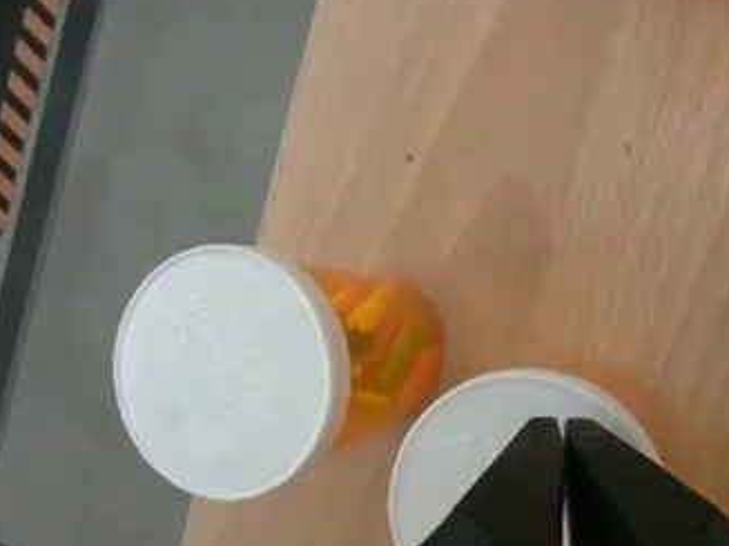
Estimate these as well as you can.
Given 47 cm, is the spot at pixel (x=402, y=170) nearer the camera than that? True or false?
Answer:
true
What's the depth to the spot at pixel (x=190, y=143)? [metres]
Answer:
1.458 m
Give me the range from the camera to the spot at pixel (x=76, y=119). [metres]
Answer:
1.587 m
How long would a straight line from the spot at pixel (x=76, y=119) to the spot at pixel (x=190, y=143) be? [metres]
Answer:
0.282 m
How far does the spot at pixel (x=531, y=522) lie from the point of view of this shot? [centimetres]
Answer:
6.8 cm
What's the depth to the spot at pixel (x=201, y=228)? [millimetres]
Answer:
1441 mm
